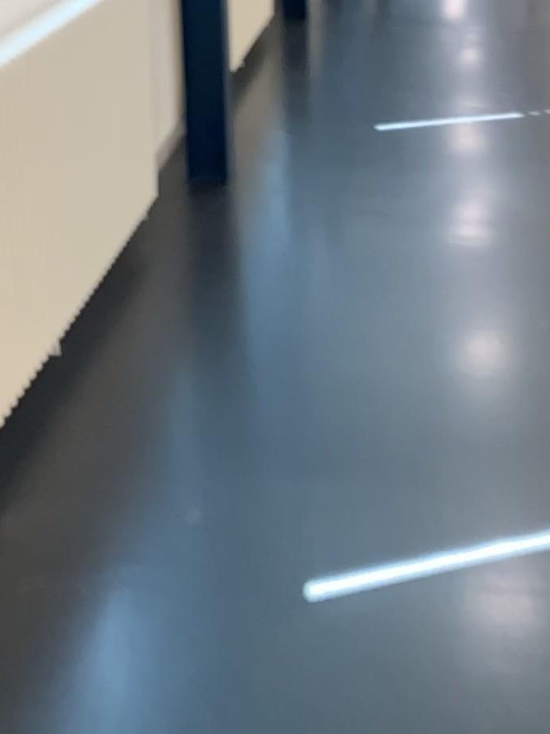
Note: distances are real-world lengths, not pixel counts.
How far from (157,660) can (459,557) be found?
62cm

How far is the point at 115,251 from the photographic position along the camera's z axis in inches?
154

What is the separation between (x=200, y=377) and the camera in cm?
324

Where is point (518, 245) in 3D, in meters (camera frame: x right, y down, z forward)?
(0.77, -0.38, 4.02)

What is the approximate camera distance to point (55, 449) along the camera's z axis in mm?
2904

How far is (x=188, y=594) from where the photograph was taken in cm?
243

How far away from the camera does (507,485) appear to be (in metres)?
2.76

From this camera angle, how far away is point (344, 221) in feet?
13.9

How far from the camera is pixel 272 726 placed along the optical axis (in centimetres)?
211

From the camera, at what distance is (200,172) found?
15.1 ft

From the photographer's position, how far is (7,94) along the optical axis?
275 cm

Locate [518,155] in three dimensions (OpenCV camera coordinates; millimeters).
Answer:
(929, -807, 4830)

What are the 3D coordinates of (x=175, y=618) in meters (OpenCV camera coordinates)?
(-0.17, 0.45, 2.37)
